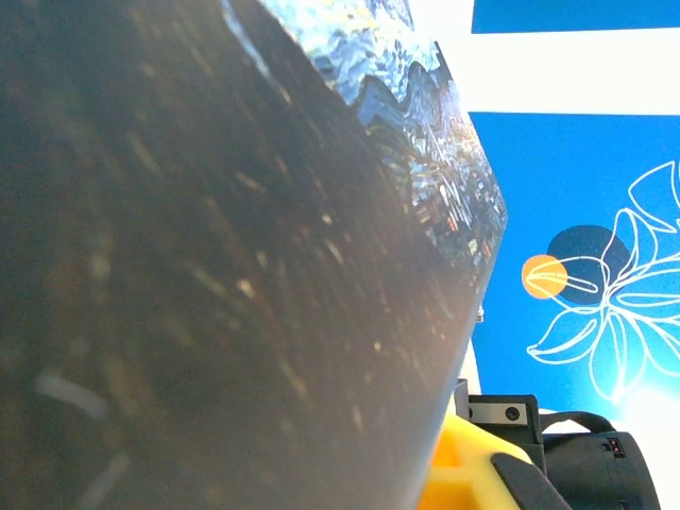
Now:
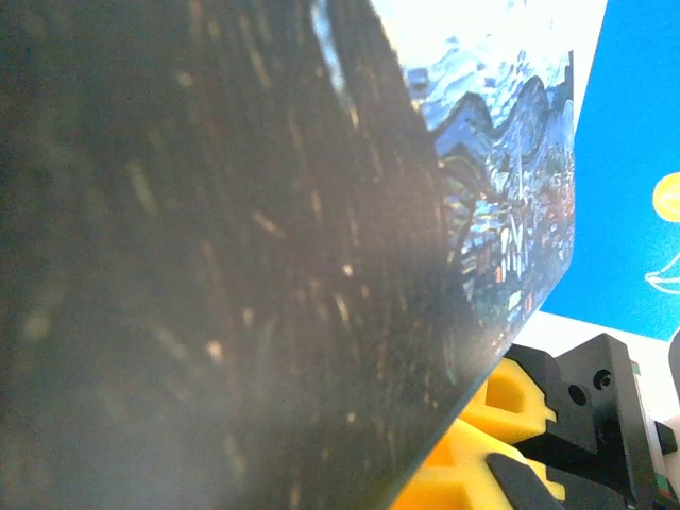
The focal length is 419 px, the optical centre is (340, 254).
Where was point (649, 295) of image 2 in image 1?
[533, 368]
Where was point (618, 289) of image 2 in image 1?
[507, 364]
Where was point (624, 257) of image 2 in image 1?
[507, 334]
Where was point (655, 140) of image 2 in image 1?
[515, 230]
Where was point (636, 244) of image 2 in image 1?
[515, 321]
